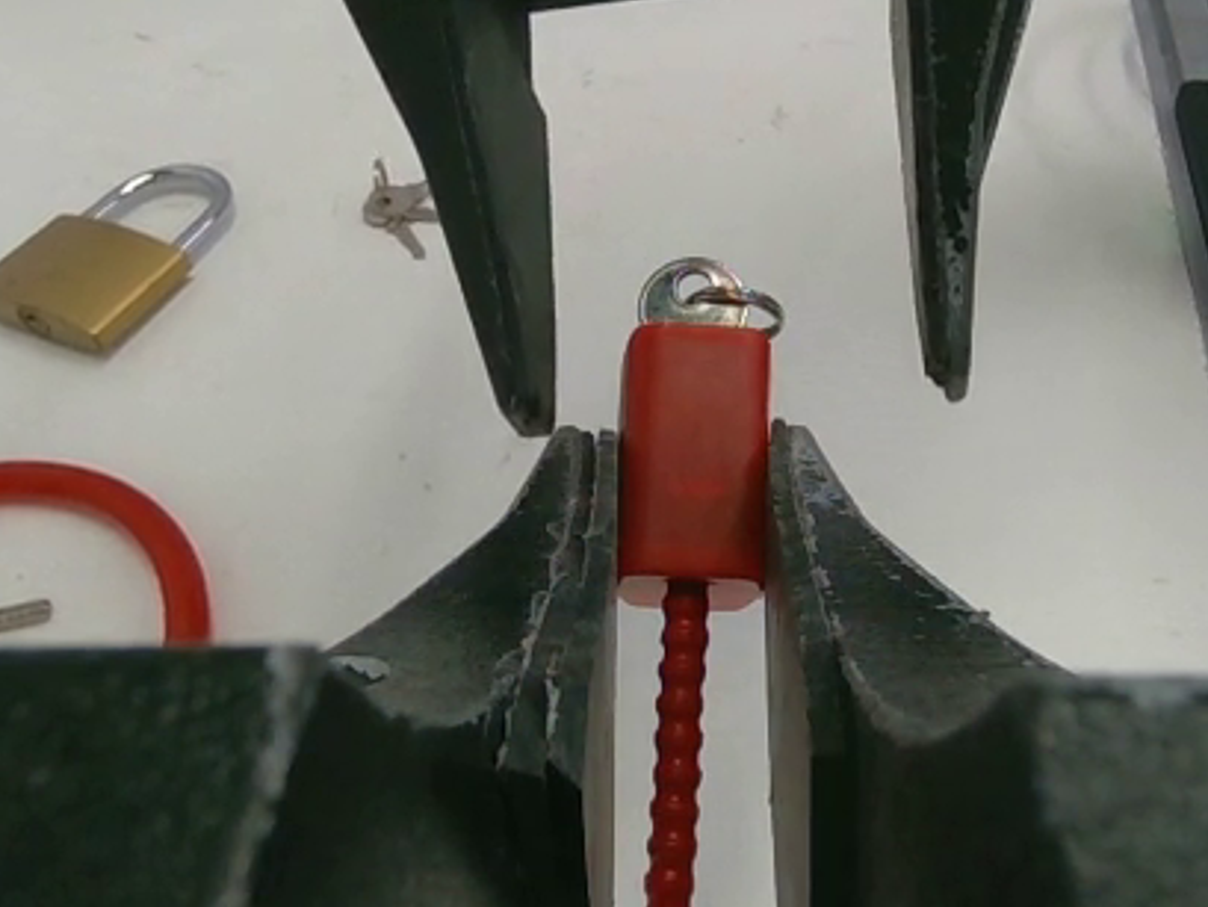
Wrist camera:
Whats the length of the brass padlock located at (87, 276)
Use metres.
roughly 0.100 m

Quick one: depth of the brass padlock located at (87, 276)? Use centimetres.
roughly 43.4 cm

